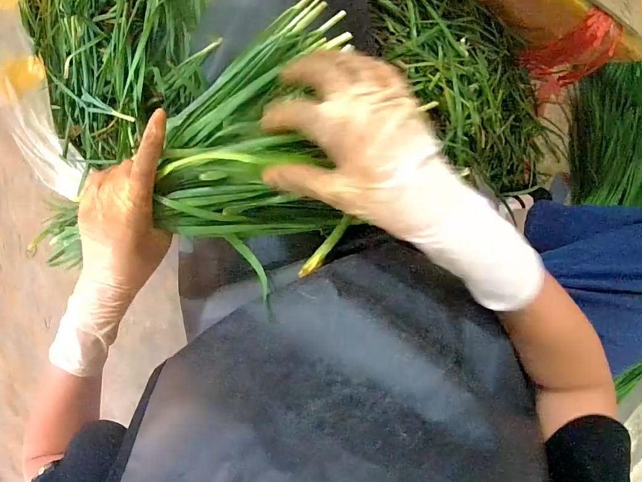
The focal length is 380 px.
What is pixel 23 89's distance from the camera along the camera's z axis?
42.4 cm

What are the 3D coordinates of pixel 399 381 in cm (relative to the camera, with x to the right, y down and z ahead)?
(5.4, 9.0, 23.4)

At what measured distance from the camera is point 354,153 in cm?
22.3

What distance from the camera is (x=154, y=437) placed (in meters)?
0.186

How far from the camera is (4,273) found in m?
0.856

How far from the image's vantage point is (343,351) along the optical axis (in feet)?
0.852

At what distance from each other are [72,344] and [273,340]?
186mm

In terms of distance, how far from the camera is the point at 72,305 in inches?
11.07

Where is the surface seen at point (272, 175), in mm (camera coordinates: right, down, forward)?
(-33, -46, 262)

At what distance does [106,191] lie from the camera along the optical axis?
27.0cm

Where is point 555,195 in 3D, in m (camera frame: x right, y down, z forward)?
(0.532, -0.115, 0.729)

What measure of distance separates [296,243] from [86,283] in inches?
7.83

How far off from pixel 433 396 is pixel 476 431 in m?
0.038

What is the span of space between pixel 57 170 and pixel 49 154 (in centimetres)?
2.9

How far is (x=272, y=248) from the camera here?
0.360 m

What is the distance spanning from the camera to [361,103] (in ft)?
0.743
